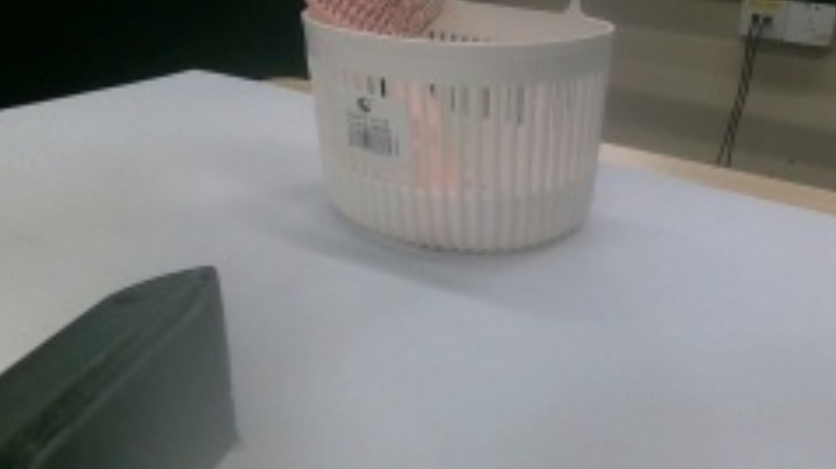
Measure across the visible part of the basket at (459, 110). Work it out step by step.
Physical size: about 14.0 cm
Opposite edges: (317, 99), (608, 61)
Apparent size = sqrt((608 - 317)^2 + (99 - 61)^2) = 293 px
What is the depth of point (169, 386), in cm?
7.2
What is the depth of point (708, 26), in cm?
148.8
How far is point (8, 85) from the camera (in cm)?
111.8
